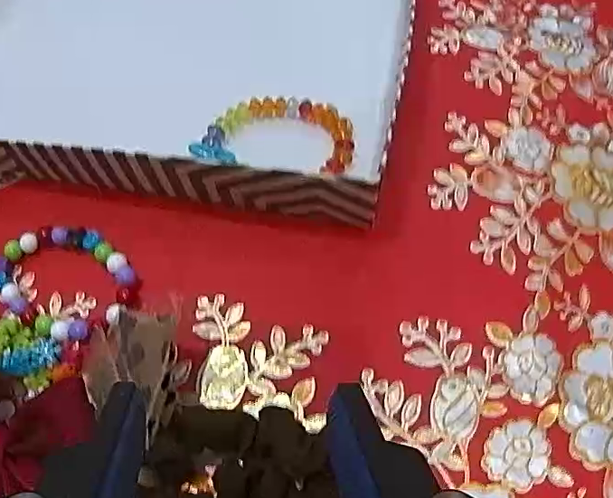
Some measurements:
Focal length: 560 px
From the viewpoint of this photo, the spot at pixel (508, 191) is 25.5 centimetres away.
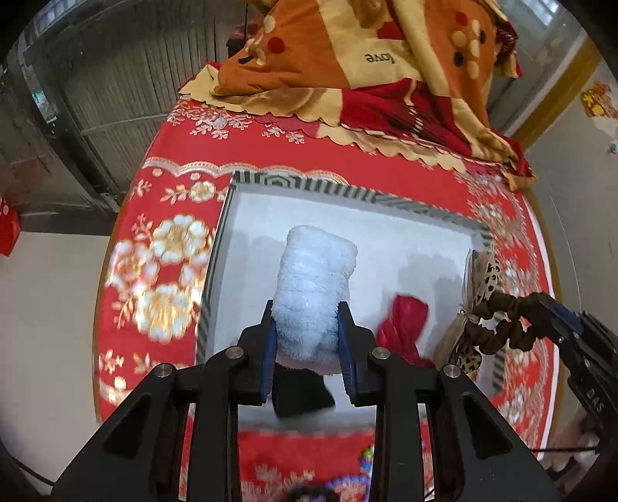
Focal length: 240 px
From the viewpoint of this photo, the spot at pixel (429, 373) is 6.7 centimetres away.
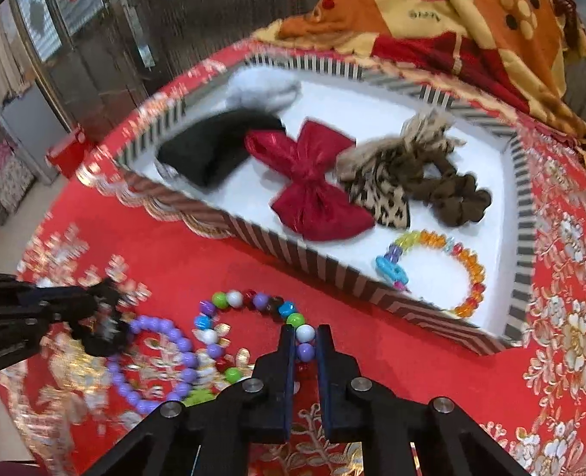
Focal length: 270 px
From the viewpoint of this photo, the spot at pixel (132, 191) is 22.4 centimetres away.
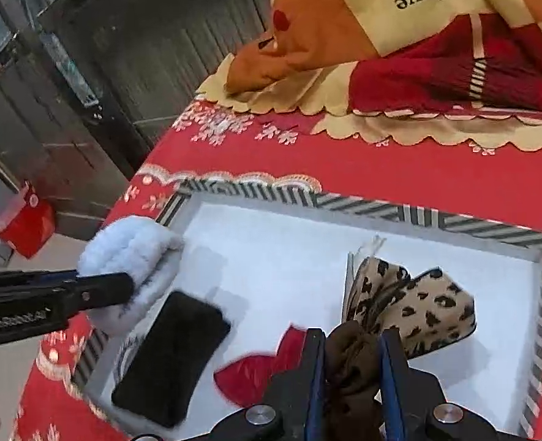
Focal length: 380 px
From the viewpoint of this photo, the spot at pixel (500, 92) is 31.3 centimetres away.
